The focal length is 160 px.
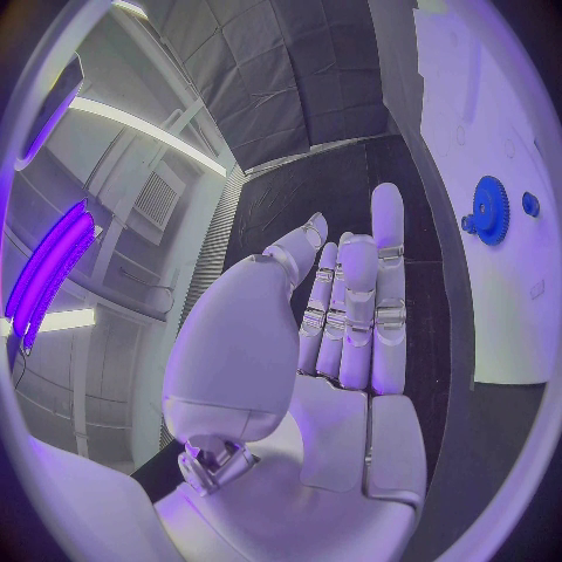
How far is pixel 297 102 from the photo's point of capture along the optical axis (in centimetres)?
73.3

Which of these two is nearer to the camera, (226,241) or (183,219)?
(226,241)

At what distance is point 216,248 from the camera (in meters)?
1.110

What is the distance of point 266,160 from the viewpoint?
117.4 centimetres

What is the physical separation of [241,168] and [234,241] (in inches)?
25.29

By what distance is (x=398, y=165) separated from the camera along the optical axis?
0.643m

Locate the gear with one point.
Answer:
(487, 210)

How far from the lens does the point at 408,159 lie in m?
0.624

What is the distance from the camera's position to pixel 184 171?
1492mm

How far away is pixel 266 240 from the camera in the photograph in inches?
35.41

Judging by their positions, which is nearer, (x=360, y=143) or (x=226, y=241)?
(x=360, y=143)

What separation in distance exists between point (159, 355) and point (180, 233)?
3.106 feet

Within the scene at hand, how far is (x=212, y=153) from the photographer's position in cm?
200.8

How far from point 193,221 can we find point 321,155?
50.87 inches

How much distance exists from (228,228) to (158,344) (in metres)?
1.016

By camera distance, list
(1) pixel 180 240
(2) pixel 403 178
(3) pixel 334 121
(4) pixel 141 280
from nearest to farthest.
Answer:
(2) pixel 403 178 → (3) pixel 334 121 → (4) pixel 141 280 → (1) pixel 180 240

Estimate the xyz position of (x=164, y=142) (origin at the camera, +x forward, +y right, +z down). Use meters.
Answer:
(0.845, -0.934, -0.870)

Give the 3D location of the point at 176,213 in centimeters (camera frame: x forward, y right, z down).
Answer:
(138.5, -113.5, -57.3)
